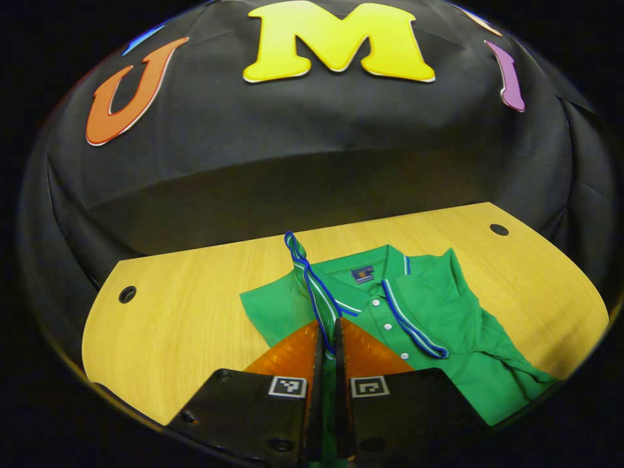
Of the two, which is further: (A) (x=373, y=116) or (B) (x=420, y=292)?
(A) (x=373, y=116)

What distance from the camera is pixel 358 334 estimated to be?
11.6 cm

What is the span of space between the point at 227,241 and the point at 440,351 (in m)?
0.398

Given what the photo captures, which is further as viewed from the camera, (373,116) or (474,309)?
(373,116)

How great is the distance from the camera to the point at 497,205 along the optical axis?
40.3 centimetres

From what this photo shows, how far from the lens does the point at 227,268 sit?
0.331 meters

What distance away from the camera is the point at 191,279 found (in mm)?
309

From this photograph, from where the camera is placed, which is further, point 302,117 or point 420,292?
point 302,117

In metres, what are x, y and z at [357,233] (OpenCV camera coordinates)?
(0.087, -0.002, 0.387)

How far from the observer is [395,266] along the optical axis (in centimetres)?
28.1

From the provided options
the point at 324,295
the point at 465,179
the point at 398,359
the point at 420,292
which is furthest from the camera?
the point at 465,179

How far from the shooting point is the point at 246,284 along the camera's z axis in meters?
0.297

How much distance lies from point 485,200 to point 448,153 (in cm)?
22.2

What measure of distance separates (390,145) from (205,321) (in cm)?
43.5

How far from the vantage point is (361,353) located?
0.092 m

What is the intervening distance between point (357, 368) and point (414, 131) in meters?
0.407

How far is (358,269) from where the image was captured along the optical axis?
0.292m

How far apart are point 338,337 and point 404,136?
0.372m

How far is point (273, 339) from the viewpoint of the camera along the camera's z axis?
0.648 ft

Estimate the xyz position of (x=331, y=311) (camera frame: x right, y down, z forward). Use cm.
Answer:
(1.4, 6.9, 15.3)

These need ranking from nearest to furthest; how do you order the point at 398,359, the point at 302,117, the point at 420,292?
the point at 398,359, the point at 420,292, the point at 302,117

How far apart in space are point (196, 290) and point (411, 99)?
523 mm

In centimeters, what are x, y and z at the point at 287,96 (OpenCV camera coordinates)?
(-4.5, -24.1, 25.5)
